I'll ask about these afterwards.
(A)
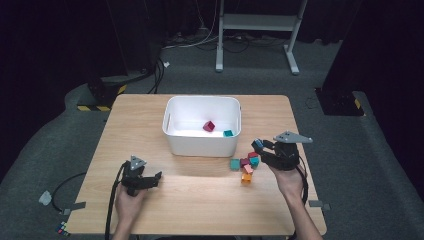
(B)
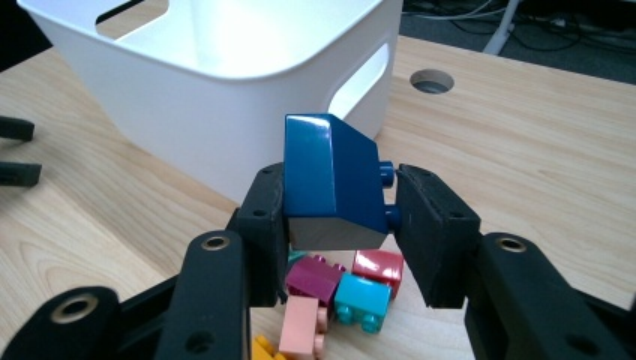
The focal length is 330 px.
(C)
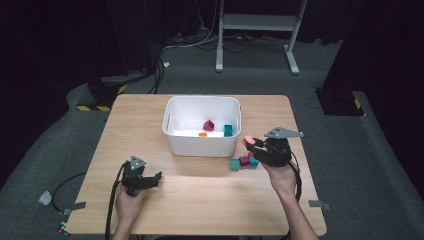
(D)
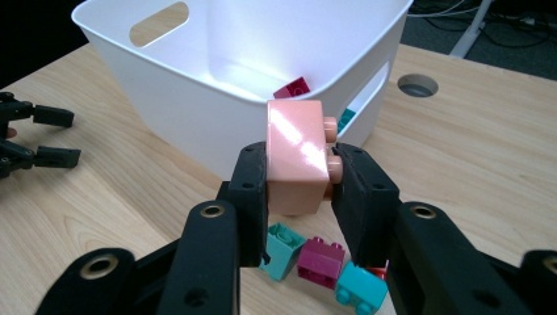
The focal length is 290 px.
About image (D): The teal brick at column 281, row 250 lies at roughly 22.1 centimeters from the camera.
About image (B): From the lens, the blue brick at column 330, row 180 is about 8.8 centimeters away.
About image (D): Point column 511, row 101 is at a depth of 33.7 centimeters.
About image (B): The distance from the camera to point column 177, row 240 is 26.9 centimeters.
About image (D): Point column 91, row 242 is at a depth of 27.2 centimeters.
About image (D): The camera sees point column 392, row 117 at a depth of 33.7 centimeters.
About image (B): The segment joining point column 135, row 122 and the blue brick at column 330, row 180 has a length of 24.3 centimeters.
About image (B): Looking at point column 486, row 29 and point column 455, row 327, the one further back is point column 486, row 29.
